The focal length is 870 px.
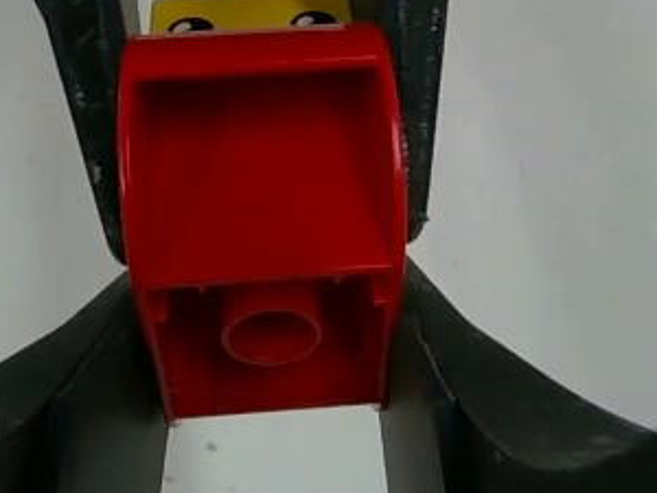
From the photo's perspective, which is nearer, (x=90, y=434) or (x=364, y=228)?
(x=90, y=434)

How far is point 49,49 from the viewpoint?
1.938ft

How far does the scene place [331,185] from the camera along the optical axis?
0.341ft

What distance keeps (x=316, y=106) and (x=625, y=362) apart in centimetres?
42.9

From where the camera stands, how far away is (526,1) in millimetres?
612

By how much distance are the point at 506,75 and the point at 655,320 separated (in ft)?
0.62

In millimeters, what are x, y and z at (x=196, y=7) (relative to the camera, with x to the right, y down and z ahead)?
(-21, -38, 133)

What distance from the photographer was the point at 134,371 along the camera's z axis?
93mm

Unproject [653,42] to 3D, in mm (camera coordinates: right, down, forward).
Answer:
(227, -142, 596)

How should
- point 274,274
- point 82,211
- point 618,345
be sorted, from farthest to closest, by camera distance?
1. point 82,211
2. point 618,345
3. point 274,274

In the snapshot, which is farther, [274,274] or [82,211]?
[82,211]

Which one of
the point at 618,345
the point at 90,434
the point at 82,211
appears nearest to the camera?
the point at 90,434

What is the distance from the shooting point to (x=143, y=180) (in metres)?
0.10

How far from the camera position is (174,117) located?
103 millimetres

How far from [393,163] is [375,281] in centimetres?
1.5

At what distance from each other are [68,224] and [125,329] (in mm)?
440

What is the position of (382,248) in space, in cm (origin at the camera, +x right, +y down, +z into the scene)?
(0.6, 0.0, 10.3)

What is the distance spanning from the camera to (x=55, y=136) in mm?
558

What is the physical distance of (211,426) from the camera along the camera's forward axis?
474 mm

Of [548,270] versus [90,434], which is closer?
[90,434]

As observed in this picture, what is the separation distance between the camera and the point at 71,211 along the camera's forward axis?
53.2cm

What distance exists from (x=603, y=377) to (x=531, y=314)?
51 mm
